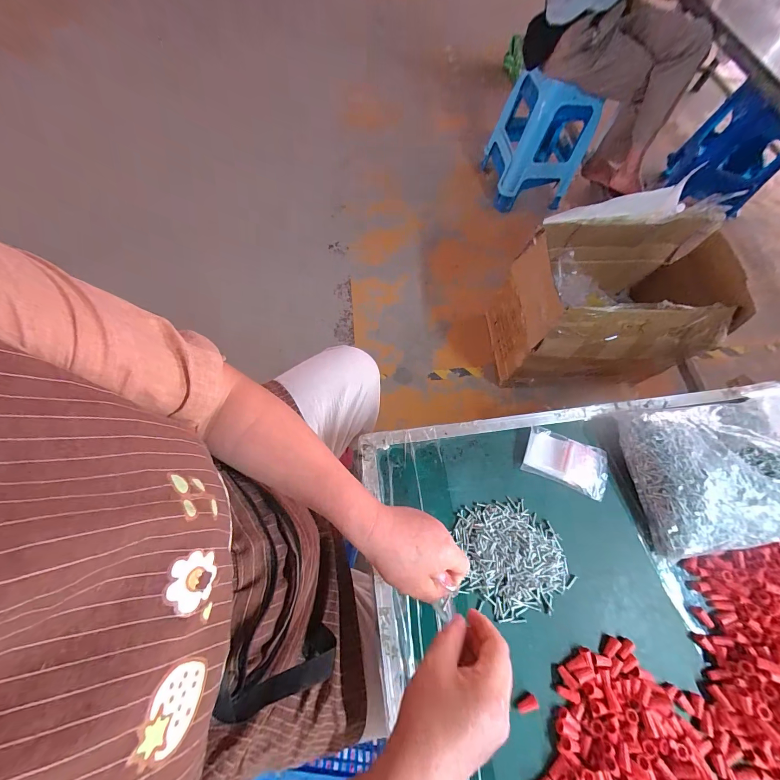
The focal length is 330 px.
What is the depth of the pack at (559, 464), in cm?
47.7
